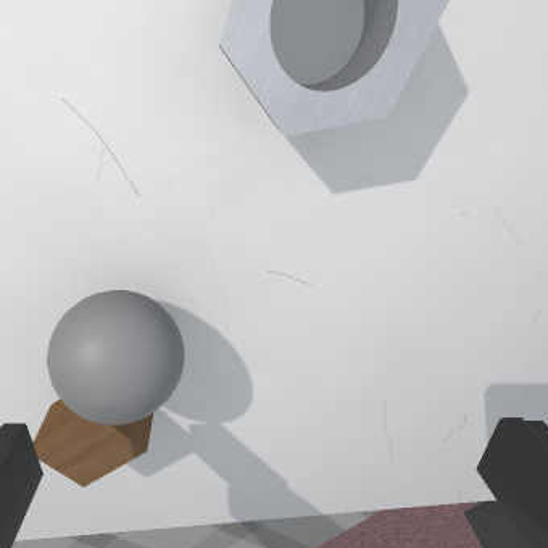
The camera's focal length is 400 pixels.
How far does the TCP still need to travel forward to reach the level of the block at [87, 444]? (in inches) It's 1.2in.
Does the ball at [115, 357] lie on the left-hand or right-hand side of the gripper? Going by the photo, left.
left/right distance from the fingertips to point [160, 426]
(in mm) It's 34mm left.
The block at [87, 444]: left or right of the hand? Should be left.
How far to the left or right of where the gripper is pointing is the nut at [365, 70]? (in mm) Approximately 21mm right.
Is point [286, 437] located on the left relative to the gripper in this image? no
